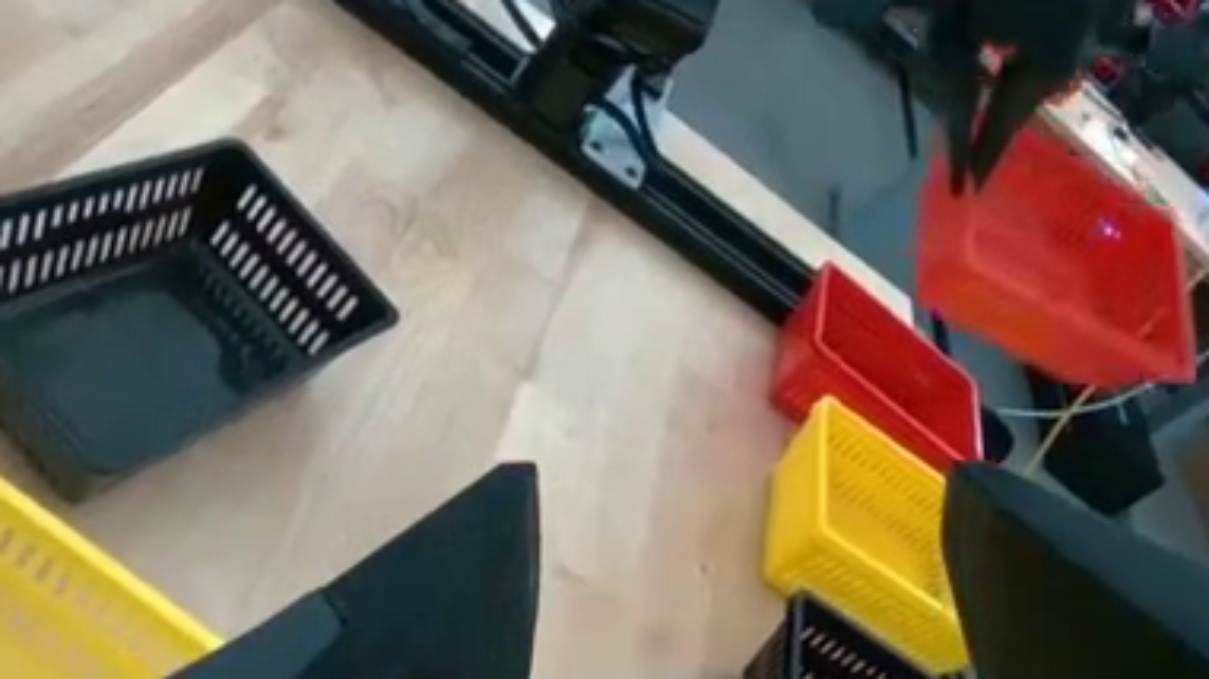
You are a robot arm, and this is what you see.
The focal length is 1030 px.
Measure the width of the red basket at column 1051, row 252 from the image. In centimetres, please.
That'd be about 16 centimetres.
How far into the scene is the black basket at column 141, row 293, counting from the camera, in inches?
The black basket at column 141, row 293 sits about 17 inches away.
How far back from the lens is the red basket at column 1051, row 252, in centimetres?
Approximately 55 centimetres.
